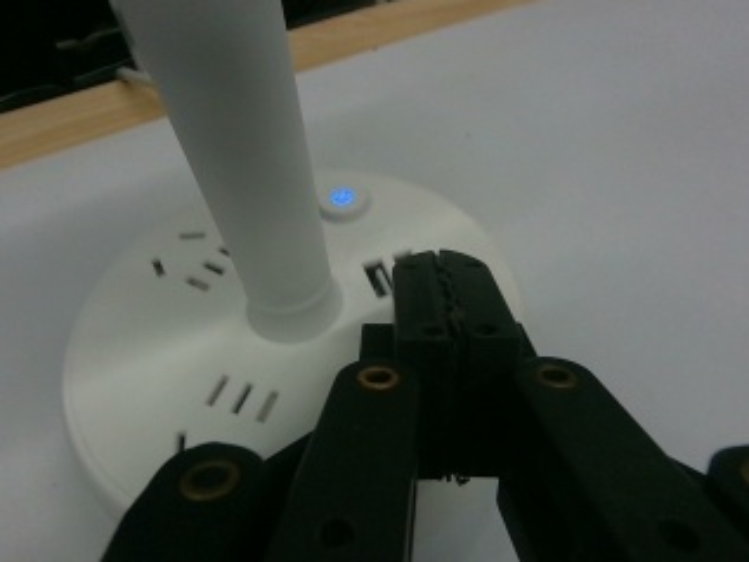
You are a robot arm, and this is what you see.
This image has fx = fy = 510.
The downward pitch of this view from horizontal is 49 deg.
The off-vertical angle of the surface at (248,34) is 7 deg.
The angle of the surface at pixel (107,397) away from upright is 87 deg.
